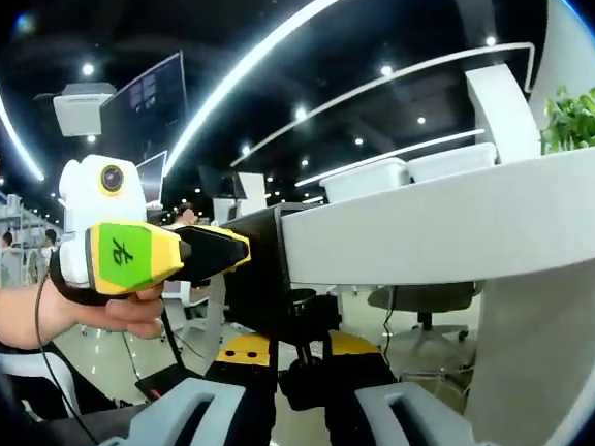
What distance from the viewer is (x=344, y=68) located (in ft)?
8.191

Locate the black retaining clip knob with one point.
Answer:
(309,364)

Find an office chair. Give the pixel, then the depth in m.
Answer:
[428, 308], 0.706 m

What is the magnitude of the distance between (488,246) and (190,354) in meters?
1.750

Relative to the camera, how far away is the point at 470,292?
0.675m

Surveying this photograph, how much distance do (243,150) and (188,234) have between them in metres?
5.009

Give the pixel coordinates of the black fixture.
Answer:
(257, 277)

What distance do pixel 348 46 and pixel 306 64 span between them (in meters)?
0.645

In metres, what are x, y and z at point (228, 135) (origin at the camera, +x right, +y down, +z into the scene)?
(-1.389, -1.758, 4.006)

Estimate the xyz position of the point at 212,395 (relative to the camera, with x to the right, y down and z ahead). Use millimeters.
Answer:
(-28, 55, 49)

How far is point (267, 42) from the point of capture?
5.192 feet

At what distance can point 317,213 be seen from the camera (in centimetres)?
6.7

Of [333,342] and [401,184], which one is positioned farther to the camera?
[401,184]

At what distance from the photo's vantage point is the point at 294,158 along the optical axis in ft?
17.146

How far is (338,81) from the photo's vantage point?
9.101 ft

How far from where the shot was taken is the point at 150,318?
132 millimetres

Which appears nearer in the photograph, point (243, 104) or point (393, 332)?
point (393, 332)

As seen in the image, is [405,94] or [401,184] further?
[405,94]

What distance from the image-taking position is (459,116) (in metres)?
3.212

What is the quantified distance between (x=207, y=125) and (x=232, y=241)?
4220 mm
